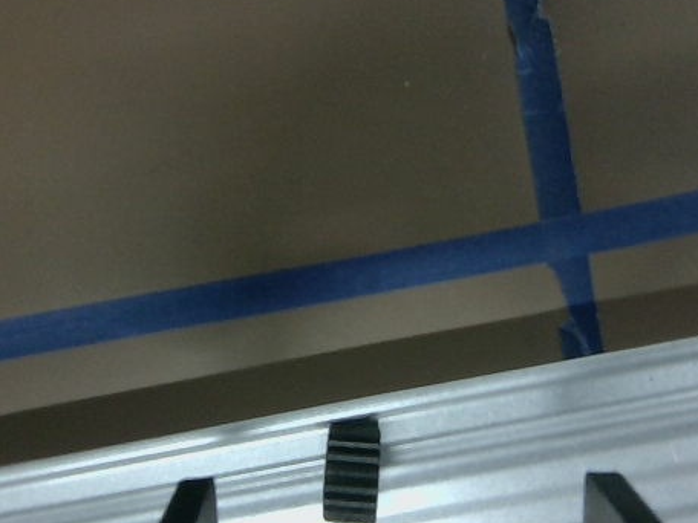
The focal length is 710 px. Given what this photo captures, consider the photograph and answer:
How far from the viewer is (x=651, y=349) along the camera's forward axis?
0.529 ft

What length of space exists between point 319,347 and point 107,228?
60 millimetres

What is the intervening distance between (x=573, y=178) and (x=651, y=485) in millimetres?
78

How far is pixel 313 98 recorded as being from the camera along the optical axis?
0.171 metres

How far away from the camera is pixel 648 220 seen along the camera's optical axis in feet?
0.564

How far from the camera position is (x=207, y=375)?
0.178 m

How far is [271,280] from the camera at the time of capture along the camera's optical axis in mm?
175

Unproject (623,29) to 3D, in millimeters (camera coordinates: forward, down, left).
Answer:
(168, -55, -65)

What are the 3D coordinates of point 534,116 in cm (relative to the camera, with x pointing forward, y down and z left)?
(17.1, -3.5, -4.5)

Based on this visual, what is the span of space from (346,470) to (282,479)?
0.082ft

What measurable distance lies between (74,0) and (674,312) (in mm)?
164

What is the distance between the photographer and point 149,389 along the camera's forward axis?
0.178m

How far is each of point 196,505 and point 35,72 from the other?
0.361 feet

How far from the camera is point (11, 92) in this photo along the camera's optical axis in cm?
17.3

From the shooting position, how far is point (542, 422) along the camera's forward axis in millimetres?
175

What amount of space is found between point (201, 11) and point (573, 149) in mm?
95

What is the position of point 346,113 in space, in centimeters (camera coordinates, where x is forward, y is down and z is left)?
(17.1, -3.6, 0.1)

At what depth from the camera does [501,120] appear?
0.171m
